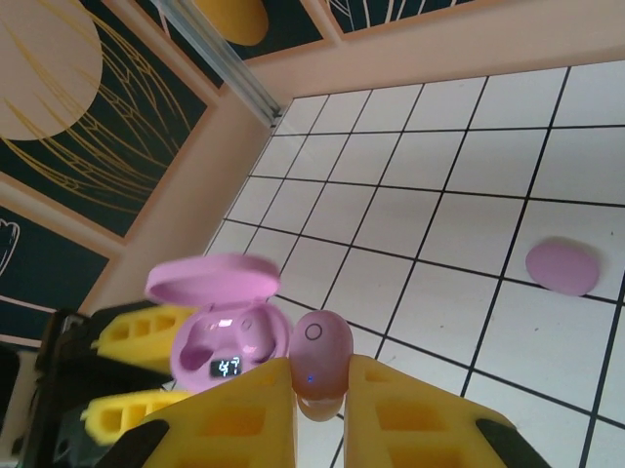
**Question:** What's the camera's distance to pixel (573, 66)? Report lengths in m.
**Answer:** 0.478 metres

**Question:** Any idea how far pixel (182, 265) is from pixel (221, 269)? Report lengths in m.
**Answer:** 0.017 metres

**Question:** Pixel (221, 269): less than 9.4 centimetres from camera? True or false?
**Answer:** false

